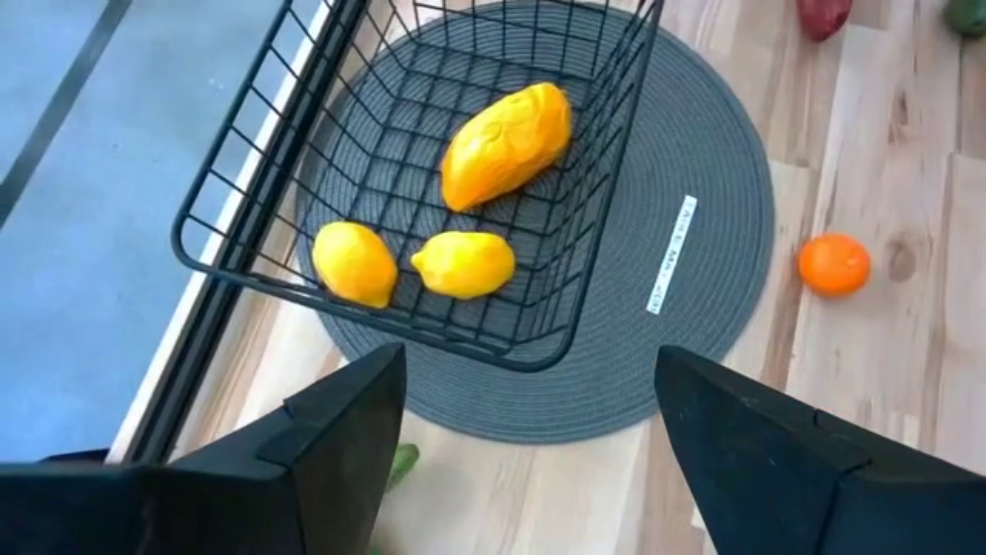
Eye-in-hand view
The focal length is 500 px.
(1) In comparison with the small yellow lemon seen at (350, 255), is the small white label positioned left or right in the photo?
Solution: Right.
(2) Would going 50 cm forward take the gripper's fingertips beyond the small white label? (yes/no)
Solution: Yes.
